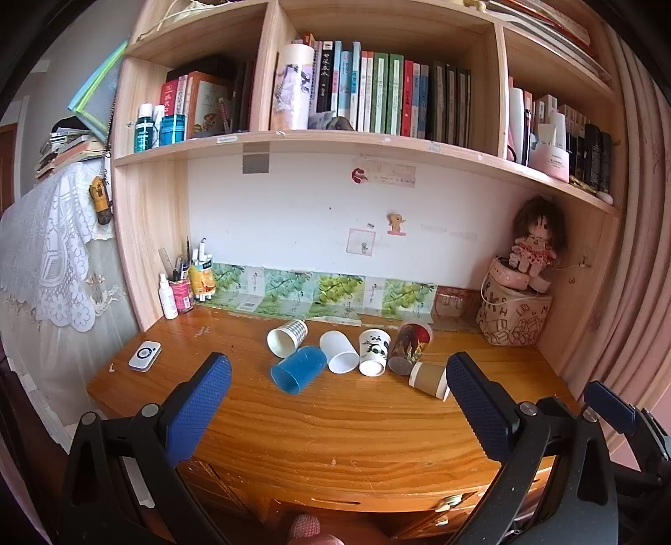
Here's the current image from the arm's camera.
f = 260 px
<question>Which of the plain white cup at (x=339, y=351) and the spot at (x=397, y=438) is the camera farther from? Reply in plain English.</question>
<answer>Of the plain white cup at (x=339, y=351) and the spot at (x=397, y=438), the one sitting further away is the plain white cup at (x=339, y=351).</answer>
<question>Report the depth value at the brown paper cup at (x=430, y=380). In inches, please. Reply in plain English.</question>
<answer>In this image, the depth of the brown paper cup at (x=430, y=380) is roughly 17.6 inches.</answer>
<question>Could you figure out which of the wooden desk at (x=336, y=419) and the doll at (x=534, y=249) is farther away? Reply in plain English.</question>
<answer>Measured from the camera, the farther of the wooden desk at (x=336, y=419) and the doll at (x=534, y=249) is the doll.</answer>
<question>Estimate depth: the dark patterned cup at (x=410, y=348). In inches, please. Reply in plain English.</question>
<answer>Seen from the camera, the dark patterned cup at (x=410, y=348) lies at a depth of 20.3 inches.</answer>
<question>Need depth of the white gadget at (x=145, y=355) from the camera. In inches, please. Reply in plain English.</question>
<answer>Along the camera's viewing axis, the white gadget at (x=145, y=355) is 18.2 inches out.</answer>
